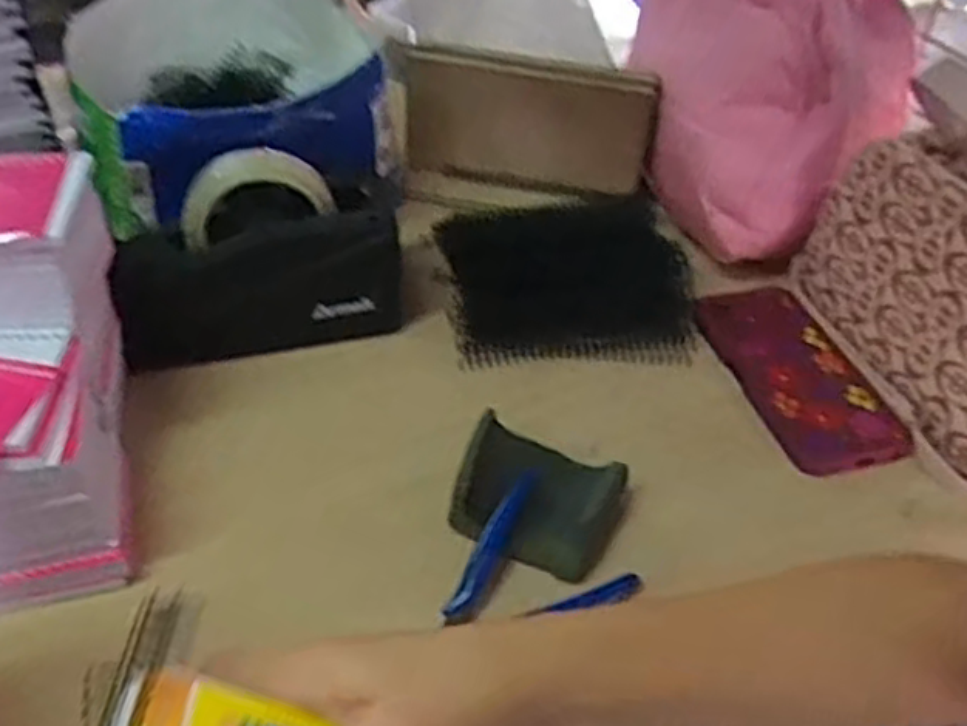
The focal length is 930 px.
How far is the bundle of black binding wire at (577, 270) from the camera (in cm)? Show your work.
Endpoints: (452, 298), (691, 274)
True size: about 17.7 cm
Size in the image = sqrt((691 - 452)^2 + (298 - 274)^2) = 240 px
Distance = focal length * true size / size in the image = 930 * 17.7 / 240 = 68.6 cm
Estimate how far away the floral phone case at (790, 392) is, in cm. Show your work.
Endpoints: (719, 294), (868, 467)
True size: about 15.4 cm
Size in the image = sqrt((868 - 719)^2 + (467 - 294)^2) = 228 px
Distance = focal length * true size / size in the image = 930 * 15.4 / 228 = 62.8 cm
